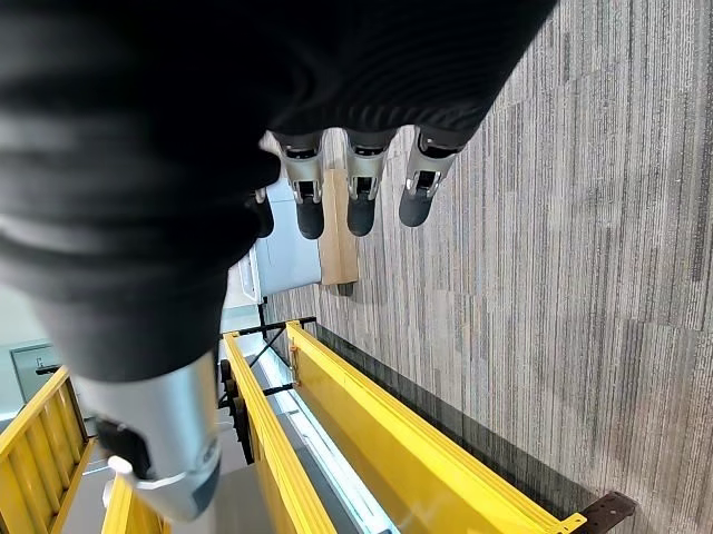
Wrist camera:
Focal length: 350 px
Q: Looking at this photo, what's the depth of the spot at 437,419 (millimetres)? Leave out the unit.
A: 1092
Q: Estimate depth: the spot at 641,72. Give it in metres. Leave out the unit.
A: 0.473
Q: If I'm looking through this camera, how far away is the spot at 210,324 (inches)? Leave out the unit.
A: 2.8
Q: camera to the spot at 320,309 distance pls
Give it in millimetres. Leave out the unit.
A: 1967
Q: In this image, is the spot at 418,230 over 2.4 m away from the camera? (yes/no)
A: no
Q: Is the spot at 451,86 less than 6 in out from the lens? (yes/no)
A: yes
